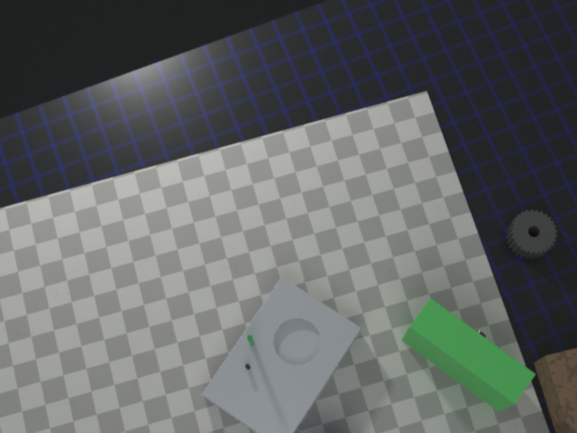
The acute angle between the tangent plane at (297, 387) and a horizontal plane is 0°.
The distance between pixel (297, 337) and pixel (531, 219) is 10in.
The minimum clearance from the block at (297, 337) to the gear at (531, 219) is 6in.
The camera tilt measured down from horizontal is 73°.
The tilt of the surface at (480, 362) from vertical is 90°.
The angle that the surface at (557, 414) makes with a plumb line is 0°.
